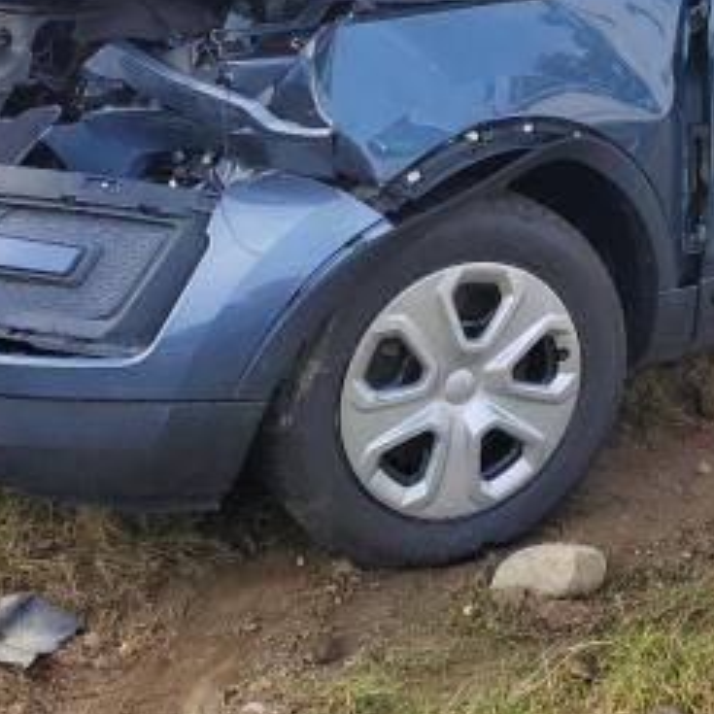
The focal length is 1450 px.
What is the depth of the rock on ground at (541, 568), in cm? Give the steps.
Edge pixels: (493, 572), (608, 571)
Actual size ≈ 22.0 cm
Size in pixels = √((608 − 493)² + (572 − 571)²) = 115 px
Depth = focal length × actual size ÷ size in pixels = 1450 × 22.0 ÷ 115 = 277.4 cm
